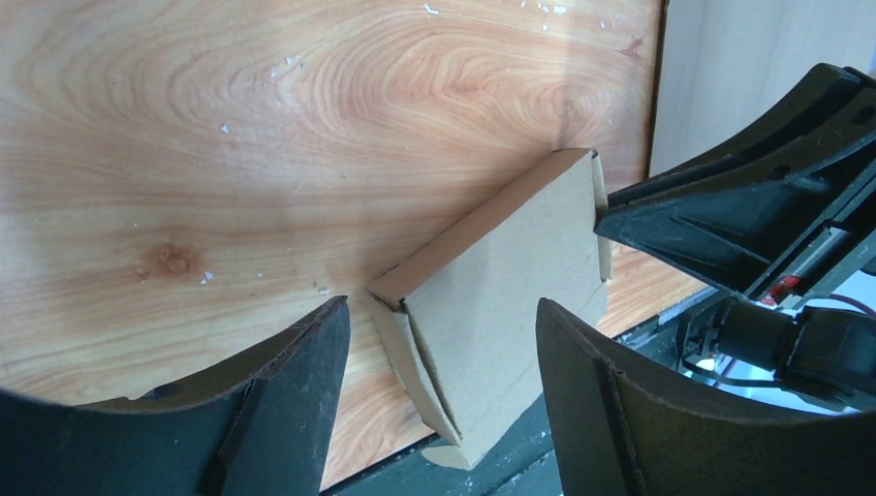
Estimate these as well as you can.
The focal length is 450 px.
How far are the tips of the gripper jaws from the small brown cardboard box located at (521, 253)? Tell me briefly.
Roughly 6.1 centimetres.

